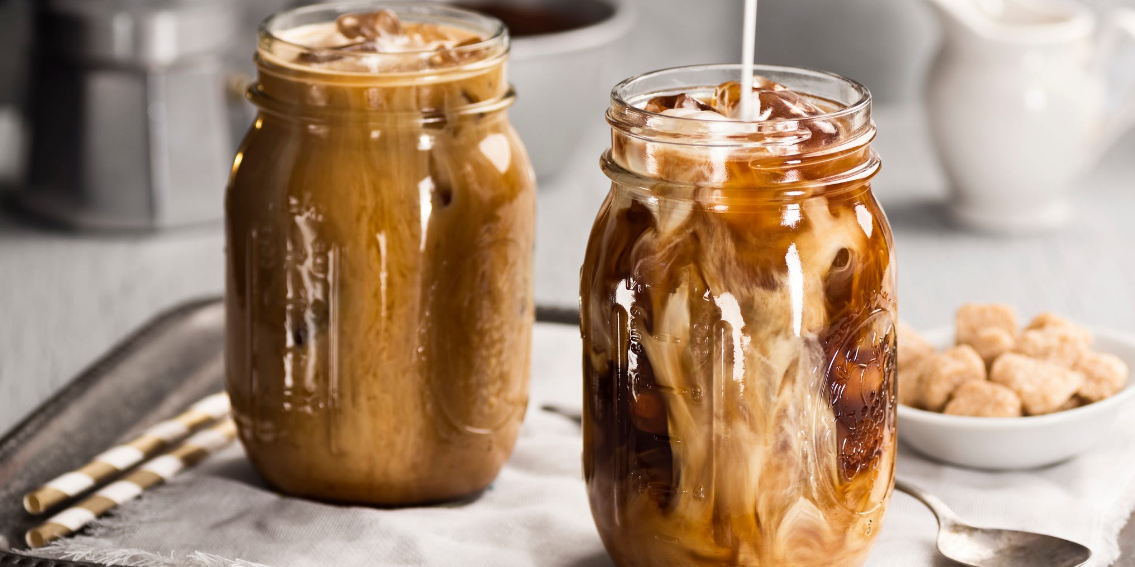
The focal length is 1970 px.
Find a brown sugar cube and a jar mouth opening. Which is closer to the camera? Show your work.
Brown sugar cube: at (1035, 381), depth: about 54.9 cm
Jar mouth opening: at (734, 129), depth: about 45.1 cm
Depths: 45.1 < 54.9
Answer: jar mouth opening
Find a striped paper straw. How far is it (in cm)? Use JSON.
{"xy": [133, 484], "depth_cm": 54.5}
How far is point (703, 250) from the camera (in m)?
0.458
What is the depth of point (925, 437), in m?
0.556
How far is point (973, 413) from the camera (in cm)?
54.9
